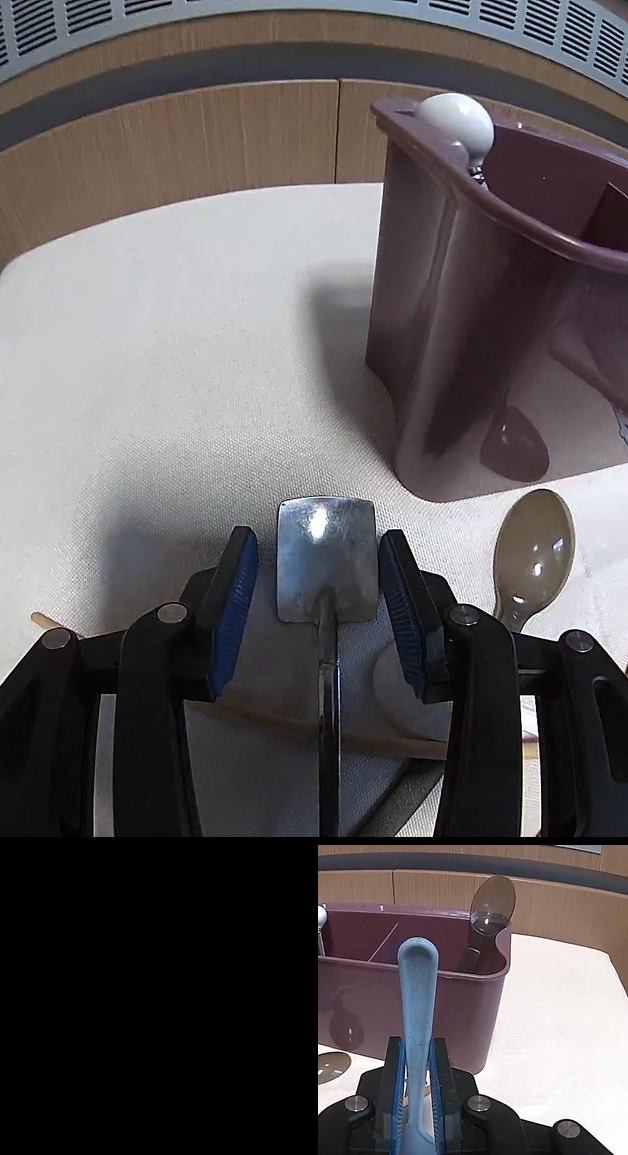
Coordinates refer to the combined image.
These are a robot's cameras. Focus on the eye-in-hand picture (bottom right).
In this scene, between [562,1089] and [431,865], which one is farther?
[431,865]

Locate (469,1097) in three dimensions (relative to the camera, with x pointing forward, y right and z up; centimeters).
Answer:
(8.5, 0.0, -2.9)

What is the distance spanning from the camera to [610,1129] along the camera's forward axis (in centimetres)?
20.7

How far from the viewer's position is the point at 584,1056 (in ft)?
0.868

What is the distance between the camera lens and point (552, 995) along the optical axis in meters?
0.330

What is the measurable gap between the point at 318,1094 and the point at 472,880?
0.324 metres

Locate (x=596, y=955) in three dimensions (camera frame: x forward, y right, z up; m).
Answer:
(0.407, 0.186, 0.061)

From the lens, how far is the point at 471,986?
17.9 cm

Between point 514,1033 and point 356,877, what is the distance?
0.320m

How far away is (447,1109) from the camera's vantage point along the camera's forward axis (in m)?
0.077

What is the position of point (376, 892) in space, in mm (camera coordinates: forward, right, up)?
(403, -142, 161)

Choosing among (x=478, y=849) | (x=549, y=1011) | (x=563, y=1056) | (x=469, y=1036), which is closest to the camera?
(x=469, y=1036)

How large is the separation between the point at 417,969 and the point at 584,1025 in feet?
0.819

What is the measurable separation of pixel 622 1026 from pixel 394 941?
255 millimetres

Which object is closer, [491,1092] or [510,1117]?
[510,1117]

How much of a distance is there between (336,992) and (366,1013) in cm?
2.7

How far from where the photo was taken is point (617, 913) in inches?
15.04

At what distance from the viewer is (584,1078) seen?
0.808 ft

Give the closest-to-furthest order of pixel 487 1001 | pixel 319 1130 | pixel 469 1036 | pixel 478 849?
pixel 319 1130 < pixel 487 1001 < pixel 469 1036 < pixel 478 849

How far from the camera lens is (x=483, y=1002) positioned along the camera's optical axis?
188mm

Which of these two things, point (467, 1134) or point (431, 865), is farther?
point (431, 865)

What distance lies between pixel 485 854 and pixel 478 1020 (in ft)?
0.843

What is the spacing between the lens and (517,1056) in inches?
10.32
